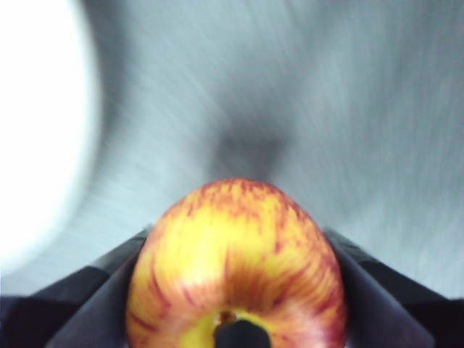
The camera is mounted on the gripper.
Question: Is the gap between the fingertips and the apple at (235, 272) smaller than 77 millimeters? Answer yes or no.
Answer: Yes.

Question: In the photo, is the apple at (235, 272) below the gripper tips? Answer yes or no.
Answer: Yes.

